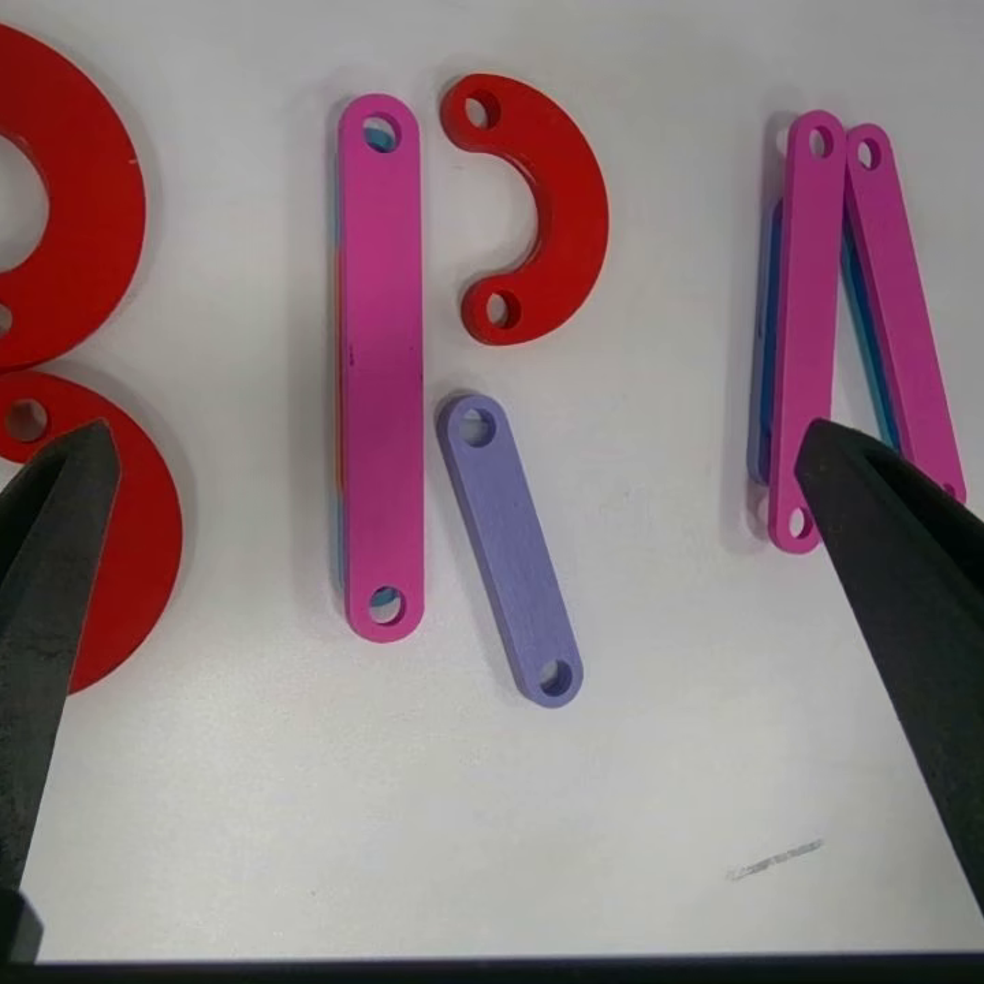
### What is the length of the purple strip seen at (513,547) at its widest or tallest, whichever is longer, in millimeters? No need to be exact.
Looks like 88mm.

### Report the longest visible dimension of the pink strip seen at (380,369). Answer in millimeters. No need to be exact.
131mm, roughly.

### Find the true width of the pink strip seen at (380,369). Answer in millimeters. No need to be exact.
Something like 21mm.

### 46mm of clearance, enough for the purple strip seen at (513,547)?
Yep

